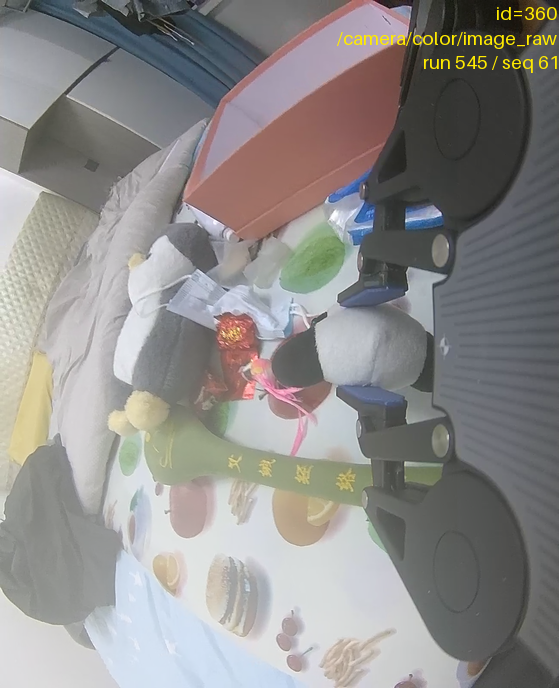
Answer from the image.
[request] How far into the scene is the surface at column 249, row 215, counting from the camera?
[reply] about 39.0 cm
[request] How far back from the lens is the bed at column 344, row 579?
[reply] about 19.3 cm
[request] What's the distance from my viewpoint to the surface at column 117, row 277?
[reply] about 63.6 cm
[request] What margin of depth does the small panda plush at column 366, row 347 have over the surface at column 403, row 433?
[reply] about 5.9 cm
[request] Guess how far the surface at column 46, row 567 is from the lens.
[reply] about 38.5 cm
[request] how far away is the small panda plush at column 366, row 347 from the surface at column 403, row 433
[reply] about 6.3 cm
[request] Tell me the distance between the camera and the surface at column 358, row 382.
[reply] about 14.1 cm
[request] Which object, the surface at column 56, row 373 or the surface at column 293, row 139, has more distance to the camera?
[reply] the surface at column 56, row 373
